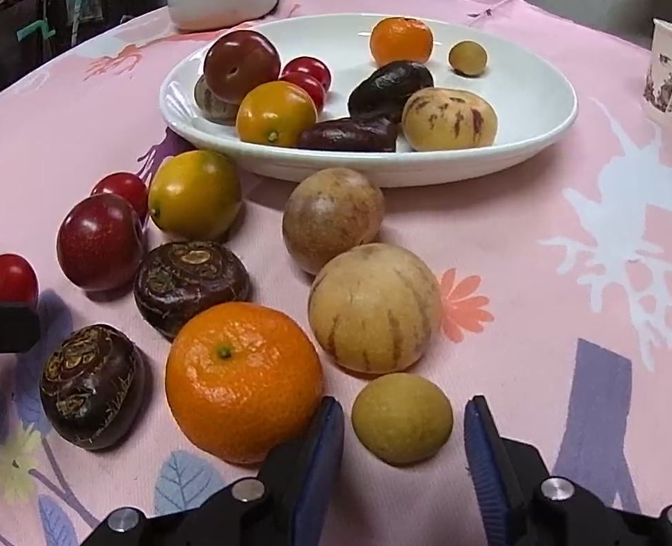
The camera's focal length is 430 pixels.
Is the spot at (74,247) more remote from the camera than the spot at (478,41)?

No.

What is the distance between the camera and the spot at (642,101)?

That's 27.9 centimeters.

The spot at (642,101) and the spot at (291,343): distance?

Just about 36.3 centimeters.

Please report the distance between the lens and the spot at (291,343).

About 10.9 centimeters from the camera.

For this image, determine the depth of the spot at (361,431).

Looks like 11.4 centimeters.

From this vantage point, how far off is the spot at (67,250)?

It's 14.9 centimeters away.

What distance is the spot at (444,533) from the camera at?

Somewhere near 9.8 centimeters.

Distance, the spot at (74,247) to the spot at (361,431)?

Estimated: 12.8 centimeters.

